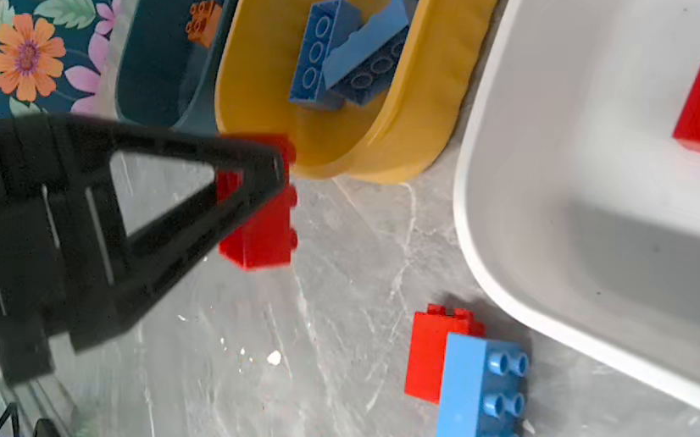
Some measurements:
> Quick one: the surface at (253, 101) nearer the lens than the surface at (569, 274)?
no
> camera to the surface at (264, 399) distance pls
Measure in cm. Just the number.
37.4
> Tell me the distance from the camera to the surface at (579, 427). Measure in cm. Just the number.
24.3
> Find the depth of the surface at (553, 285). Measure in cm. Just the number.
23.1
